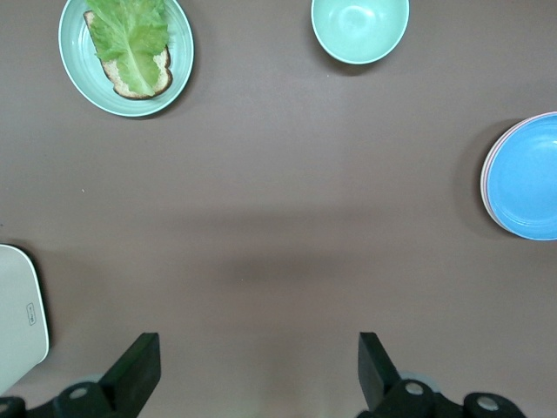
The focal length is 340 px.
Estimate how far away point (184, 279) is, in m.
0.593
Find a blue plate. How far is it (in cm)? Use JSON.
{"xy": [520, 185], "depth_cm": 54.3}
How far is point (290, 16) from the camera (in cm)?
50.7
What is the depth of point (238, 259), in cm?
58.4
